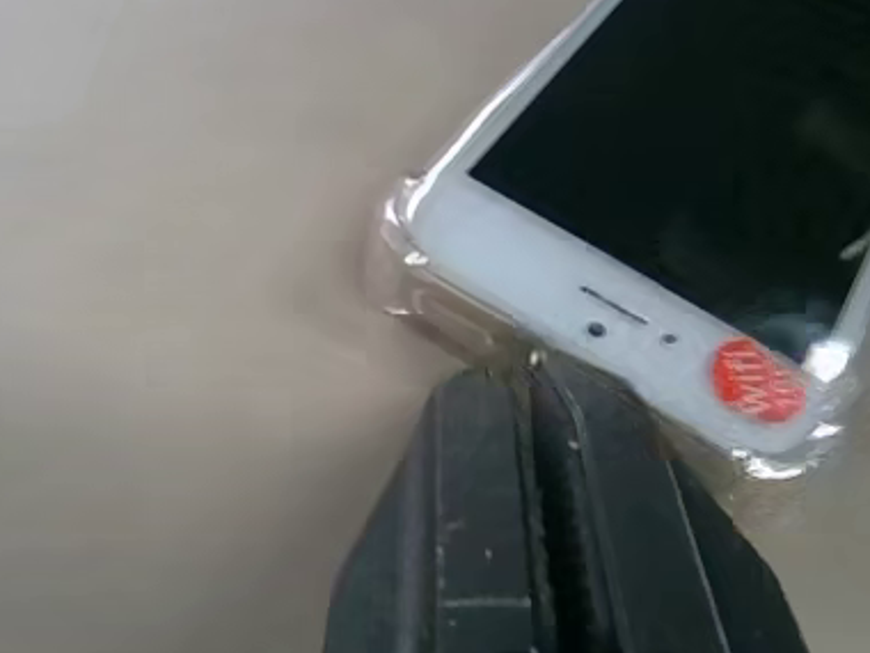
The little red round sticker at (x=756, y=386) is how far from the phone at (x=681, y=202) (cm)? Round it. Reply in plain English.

Measured in 3D, the distance from the phone at (x=681, y=202) to the little red round sticker at (x=756, y=386) is 3 centimetres.

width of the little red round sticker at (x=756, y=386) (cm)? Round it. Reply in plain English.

For the little red round sticker at (x=756, y=386), the width is 1 centimetre.

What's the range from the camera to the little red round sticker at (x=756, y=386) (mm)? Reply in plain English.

The camera sees the little red round sticker at (x=756, y=386) at a depth of 108 millimetres.

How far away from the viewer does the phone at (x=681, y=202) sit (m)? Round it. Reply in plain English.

The phone at (x=681, y=202) is at a depth of 0.12 metres.

